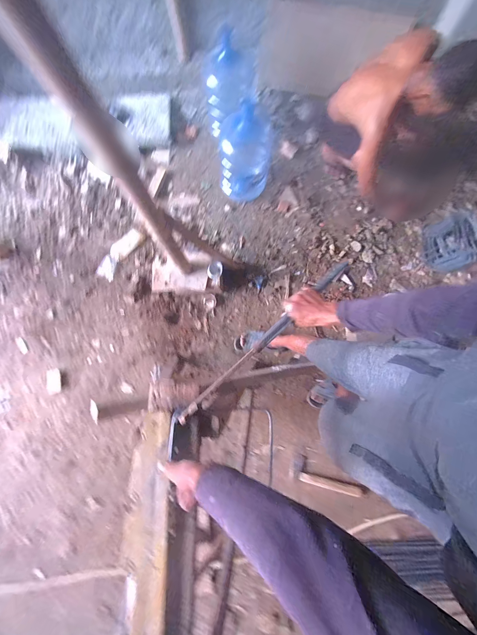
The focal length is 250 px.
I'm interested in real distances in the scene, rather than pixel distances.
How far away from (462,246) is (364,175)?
0.719 meters

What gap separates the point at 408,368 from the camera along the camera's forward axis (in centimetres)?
50.7

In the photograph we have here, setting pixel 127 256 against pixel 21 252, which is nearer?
pixel 127 256

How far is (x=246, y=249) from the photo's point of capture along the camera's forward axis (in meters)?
1.535

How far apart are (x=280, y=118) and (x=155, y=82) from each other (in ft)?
3.375

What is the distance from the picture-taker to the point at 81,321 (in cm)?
144.6

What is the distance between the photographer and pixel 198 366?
1.358 metres

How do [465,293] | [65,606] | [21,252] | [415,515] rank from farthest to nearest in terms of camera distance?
[21,252]
[65,606]
[415,515]
[465,293]

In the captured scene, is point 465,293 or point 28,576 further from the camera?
point 28,576

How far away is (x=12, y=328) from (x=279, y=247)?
165.7 centimetres

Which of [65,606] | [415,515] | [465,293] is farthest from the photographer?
[65,606]

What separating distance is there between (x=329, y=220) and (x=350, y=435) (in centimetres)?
136.1

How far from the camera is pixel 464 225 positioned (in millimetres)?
1504

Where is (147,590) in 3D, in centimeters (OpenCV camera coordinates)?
(-18.9, 56.9, 51.9)

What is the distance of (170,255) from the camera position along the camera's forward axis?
131.2cm

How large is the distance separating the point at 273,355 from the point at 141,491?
3.115 ft

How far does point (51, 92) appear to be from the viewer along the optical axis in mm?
1841

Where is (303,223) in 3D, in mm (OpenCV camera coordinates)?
(407, -594, 1572)

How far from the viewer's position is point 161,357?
1351mm

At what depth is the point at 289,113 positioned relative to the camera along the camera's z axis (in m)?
1.697

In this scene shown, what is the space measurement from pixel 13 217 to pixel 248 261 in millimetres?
1609

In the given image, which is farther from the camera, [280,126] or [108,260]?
[280,126]

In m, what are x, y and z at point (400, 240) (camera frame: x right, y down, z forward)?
(1.027, -0.492, 1.581)
